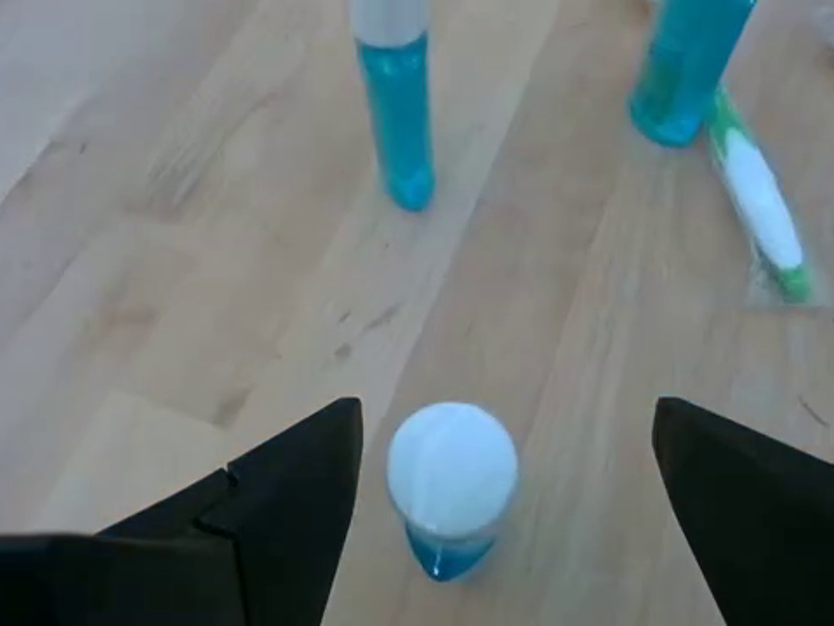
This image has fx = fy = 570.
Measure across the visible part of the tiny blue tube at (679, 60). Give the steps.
Real span ≈ 2.8 cm
Edge pixels: (648, 47), (720, 78)
Span in the image = √((720 − 648)² + (78 − 47)²) = 78 px
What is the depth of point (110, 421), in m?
0.192
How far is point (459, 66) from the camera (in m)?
0.252
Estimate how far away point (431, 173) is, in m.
0.215
